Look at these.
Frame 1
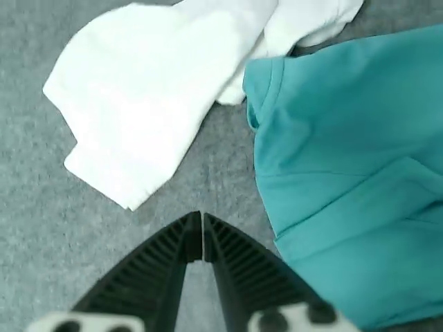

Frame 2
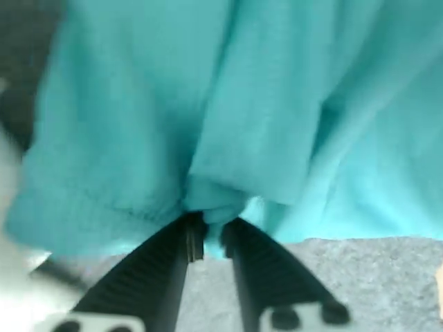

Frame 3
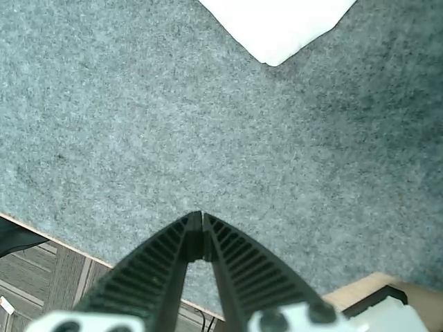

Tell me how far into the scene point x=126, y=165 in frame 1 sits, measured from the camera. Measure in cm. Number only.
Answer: 27.7
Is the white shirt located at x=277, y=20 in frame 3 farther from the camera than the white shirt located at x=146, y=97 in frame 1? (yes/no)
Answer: No
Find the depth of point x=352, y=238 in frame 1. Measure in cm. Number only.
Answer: 23.8
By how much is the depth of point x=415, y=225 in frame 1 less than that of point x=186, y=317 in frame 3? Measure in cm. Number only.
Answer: 76.2
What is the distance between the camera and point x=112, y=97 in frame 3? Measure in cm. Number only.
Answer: 25.0
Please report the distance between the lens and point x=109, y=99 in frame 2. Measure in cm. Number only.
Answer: 10.1
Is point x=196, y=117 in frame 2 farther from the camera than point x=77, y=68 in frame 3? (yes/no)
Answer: No
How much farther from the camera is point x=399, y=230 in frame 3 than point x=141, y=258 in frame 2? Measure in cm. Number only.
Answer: 11.9
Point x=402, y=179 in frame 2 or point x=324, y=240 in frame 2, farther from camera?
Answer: point x=324, y=240 in frame 2
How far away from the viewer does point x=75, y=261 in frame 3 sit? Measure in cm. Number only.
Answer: 103.2
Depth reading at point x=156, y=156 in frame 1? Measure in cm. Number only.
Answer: 27.3
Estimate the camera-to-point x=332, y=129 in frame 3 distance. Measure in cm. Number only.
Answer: 21.9
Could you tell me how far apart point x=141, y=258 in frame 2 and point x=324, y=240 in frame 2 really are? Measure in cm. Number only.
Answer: 10.1
